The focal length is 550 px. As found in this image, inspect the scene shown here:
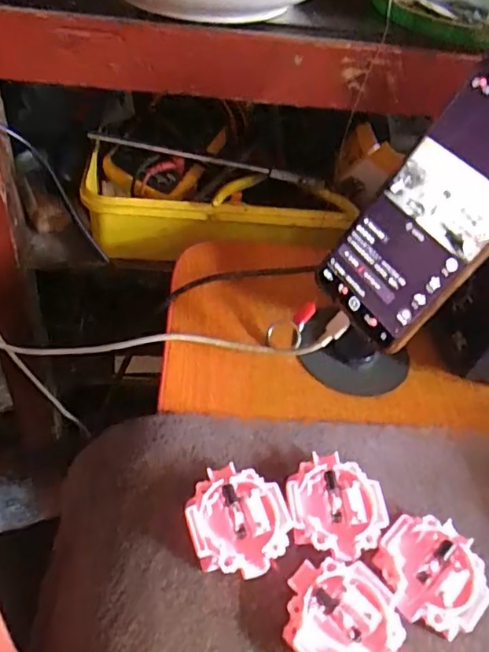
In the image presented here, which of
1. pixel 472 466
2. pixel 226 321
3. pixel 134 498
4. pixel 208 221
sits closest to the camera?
pixel 134 498

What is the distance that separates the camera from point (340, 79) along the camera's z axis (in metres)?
0.377

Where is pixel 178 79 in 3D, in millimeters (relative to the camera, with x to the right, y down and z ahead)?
(-46, -173, 366)

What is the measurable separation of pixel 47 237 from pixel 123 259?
8.6 centimetres

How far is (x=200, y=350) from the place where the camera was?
392 mm

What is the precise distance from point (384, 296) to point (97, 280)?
306mm

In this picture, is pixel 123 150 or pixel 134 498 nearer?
pixel 134 498

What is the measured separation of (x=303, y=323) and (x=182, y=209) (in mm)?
162

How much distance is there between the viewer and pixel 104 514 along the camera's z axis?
0.321 m

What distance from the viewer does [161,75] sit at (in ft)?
1.195

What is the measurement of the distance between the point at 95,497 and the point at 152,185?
303 millimetres

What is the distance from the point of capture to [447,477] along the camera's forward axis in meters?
0.351

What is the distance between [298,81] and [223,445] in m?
0.252

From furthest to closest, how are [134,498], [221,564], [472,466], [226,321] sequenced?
[226,321] > [472,466] > [134,498] > [221,564]

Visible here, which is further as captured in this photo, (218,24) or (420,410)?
(420,410)

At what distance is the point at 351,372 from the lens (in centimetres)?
40.1

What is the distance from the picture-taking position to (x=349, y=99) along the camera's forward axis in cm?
38.8

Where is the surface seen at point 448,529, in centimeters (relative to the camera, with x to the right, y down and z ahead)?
(10.8, 10.7, 31.7)

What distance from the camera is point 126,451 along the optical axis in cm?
34.1

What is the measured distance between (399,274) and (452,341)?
0.092 metres

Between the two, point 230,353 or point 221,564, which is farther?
point 230,353

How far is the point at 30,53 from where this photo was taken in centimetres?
34.6

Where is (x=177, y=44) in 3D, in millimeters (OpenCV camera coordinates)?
(-45, -189, 348)
